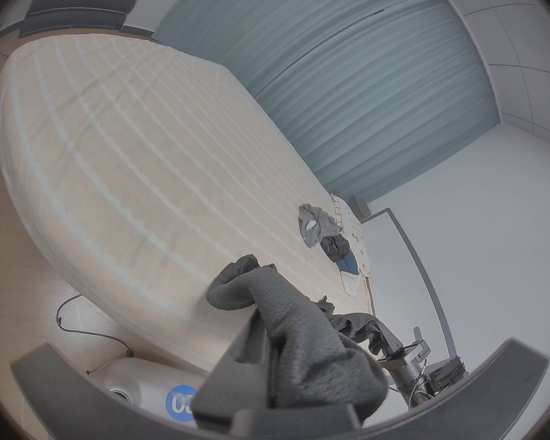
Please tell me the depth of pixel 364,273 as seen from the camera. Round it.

115 cm.

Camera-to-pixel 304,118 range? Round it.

140 cm.

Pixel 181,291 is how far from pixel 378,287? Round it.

127 cm.

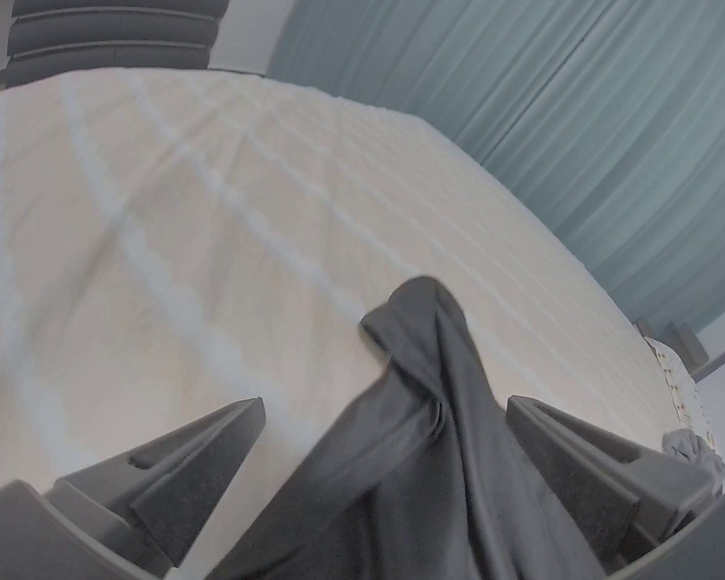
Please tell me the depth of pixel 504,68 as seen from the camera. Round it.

86 cm.

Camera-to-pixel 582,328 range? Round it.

37 cm.

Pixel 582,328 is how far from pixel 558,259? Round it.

31 cm.

